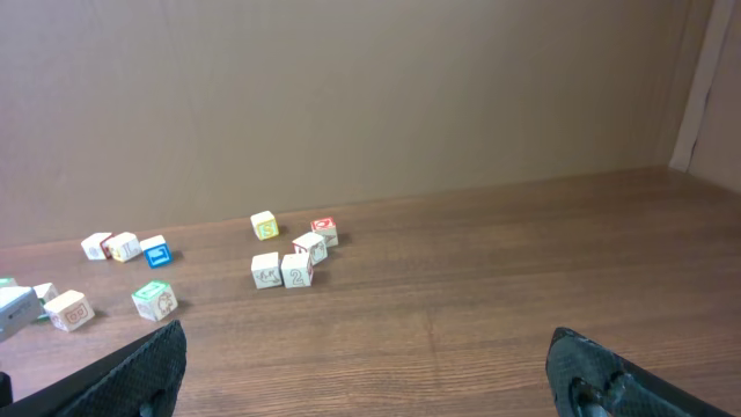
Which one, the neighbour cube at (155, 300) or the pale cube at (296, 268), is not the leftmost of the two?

The pale cube.

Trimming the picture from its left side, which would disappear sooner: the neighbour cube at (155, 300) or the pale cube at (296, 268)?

The neighbour cube.

